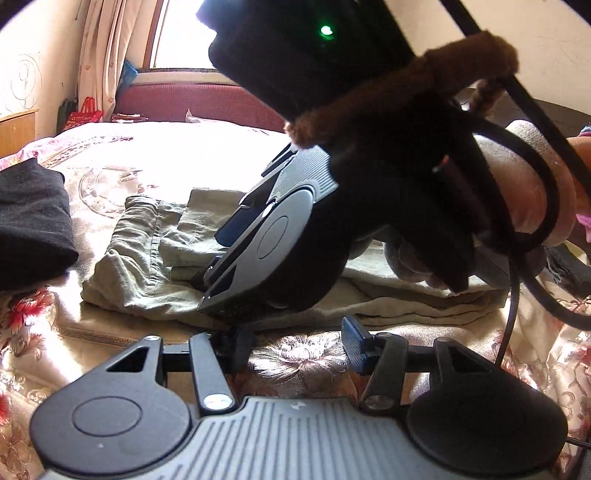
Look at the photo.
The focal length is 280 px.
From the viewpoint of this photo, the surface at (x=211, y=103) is 1852 millimetres away.
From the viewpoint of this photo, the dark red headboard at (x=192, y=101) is 1807 millimetres away.
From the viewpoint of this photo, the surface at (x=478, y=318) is 216 millimetres away.
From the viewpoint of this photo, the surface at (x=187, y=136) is 799 millimetres away.
